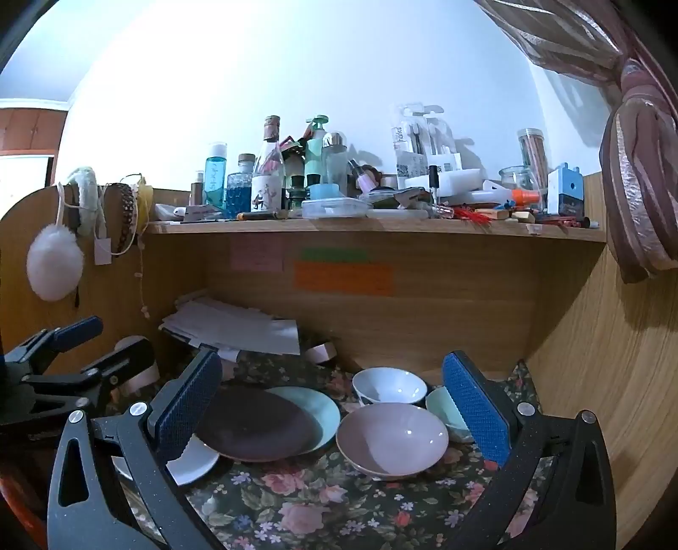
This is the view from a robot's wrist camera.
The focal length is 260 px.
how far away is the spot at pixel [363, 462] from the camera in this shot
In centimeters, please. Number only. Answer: 30.2
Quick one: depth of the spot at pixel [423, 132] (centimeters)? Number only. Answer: 35.5
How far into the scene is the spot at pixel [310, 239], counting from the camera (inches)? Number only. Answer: 20.6
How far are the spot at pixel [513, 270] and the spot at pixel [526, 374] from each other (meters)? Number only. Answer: 0.209
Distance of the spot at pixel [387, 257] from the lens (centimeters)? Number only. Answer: 48.3
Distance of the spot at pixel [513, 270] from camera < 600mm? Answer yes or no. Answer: Yes
